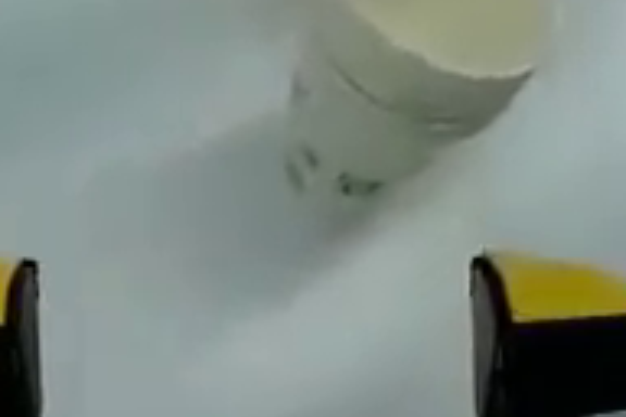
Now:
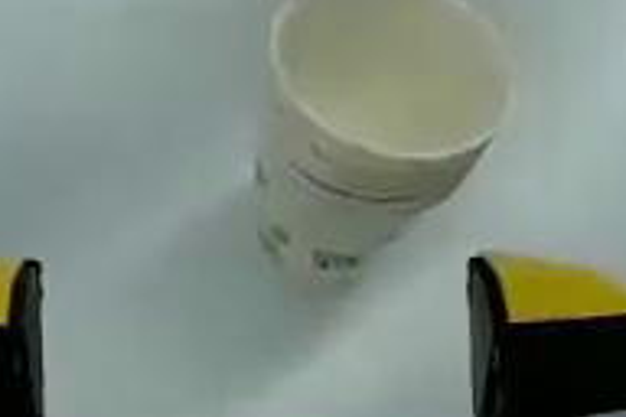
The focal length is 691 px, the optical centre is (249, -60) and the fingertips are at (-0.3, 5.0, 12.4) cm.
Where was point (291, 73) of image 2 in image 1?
out of view
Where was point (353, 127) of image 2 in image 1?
[406, 34]
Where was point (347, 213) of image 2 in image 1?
[384, 132]
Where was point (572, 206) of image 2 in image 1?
[570, 193]
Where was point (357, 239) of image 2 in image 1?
[388, 165]
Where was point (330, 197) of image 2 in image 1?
[372, 110]
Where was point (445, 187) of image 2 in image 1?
[483, 115]
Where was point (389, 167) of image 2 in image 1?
[435, 83]
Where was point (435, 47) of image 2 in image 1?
out of view
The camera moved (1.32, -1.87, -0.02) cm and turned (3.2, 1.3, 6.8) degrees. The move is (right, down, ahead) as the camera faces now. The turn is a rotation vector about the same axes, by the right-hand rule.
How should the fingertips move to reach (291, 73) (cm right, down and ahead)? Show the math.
Same point in image 1: out of view, so can't triangulate
Estimated depth ≈ 21.1 cm
Right of the camera = (x - centre x) · depth / focal length = (291 - 249) · 21.1 / 691 = 1.3 cm
Down from the camera = (y - centre y) · depth / focal length = (73 - (-60)) · 21.1 / 691 = 4.1 cm
Offset = (right, down, depth) - fingertips = (1.3, 4.1, 21.1) - (-0.3, 5.0, 12.4) = (1.6, -0.9, 8.7) cm
Is that point where the fingertips would close? no
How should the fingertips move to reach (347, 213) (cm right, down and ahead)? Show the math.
Same point in image 1: (384, 132)
Lens distortion: too large to triangulate
Estimated depth ≈ 18.9 cm
Right of the camera ≈ 2.8 cm
Down from the camera ≈ 8.0 cm
Offset = (right, down, depth) - fingertips = (2.8, 8.0, 18.9) - (-0.3, 5.0, 12.4) = (3.1, 3.0, 6.5) cm
Is that point where the fingertips would close? no
